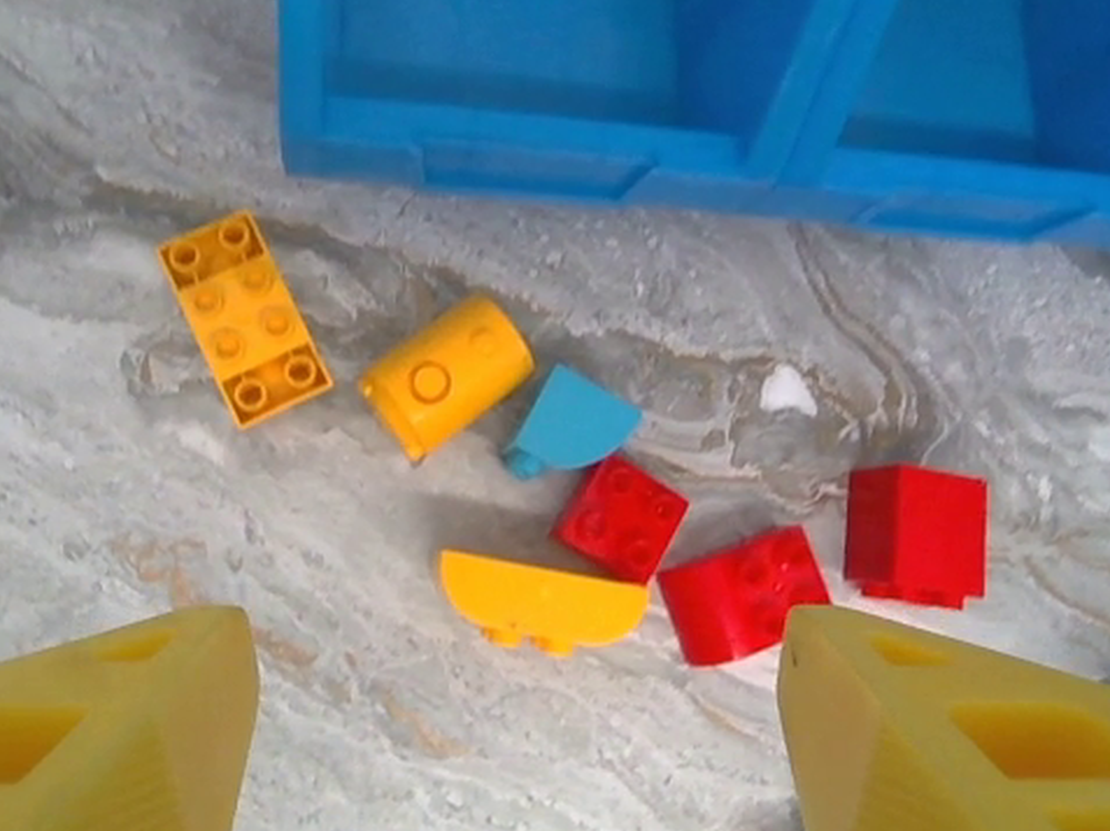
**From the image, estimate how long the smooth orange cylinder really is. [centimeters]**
5.0

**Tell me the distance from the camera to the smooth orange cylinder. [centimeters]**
28.0

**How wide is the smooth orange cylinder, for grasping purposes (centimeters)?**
3.1

